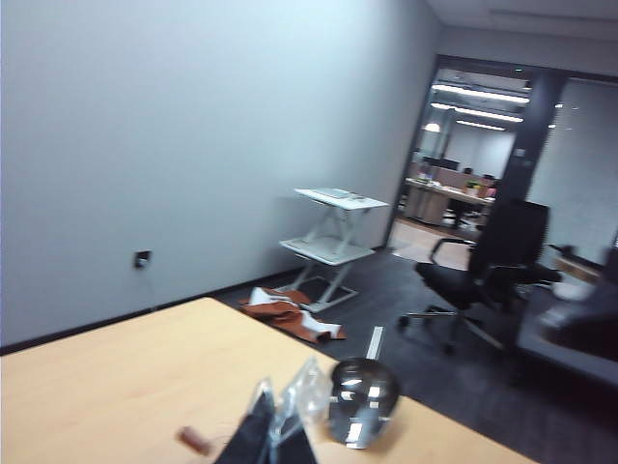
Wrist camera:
* **distance camera to the point at (432, 281) (meters):** 2.79
* **point-to-point distance the point at (449, 81)–the point at (326, 187) (meters):** 2.78
* **the point at (415, 30) depth (from camera) (meters):** 3.99
* **range to the point at (453, 432) (meters):** 0.72
* **the point at (7, 93) → the point at (432, 281) length (meters):** 2.34
